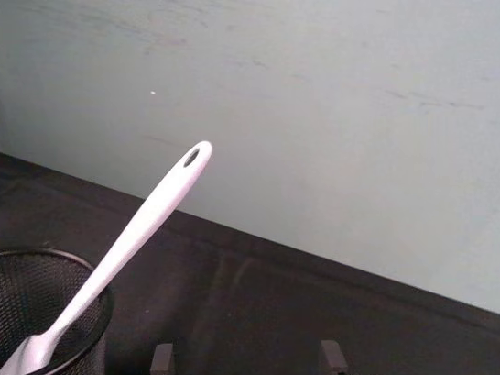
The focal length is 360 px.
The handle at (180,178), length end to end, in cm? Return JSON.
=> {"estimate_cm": 13.2}
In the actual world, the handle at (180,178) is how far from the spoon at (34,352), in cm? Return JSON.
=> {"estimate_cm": 12.4}
